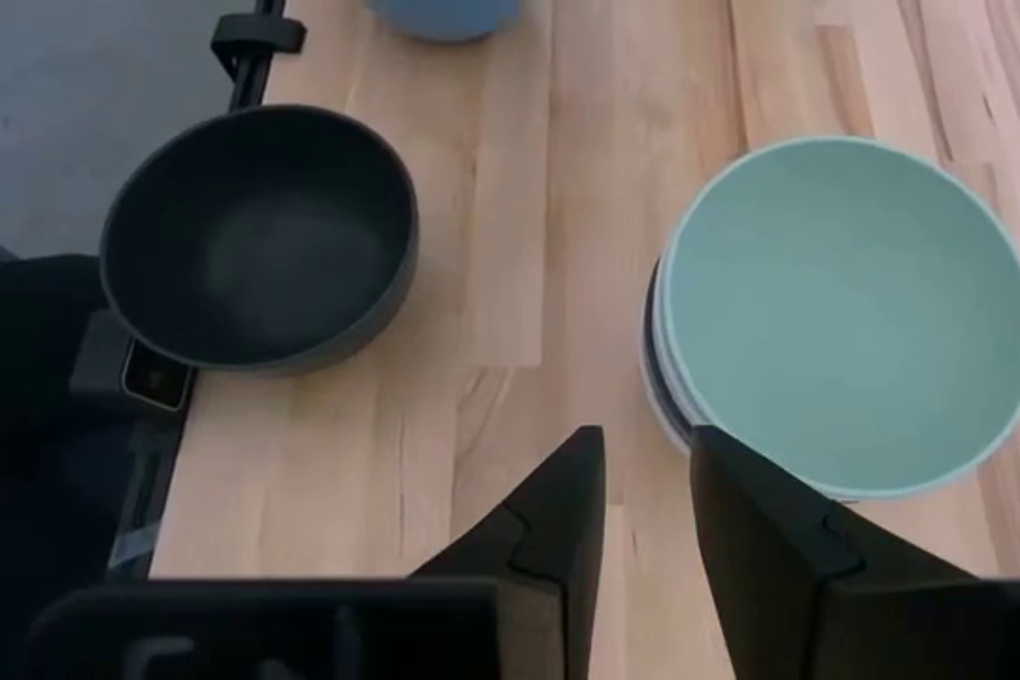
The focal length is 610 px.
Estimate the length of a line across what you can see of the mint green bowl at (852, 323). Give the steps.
Real span ≈ 14.7 cm
Edges: (690, 211), (1018, 417)
Span in pixels = √((1018 - 690)² + (417 - 211)²) = 387 px
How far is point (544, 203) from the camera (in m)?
0.393
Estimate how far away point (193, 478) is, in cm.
32.1
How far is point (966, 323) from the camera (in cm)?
25.9
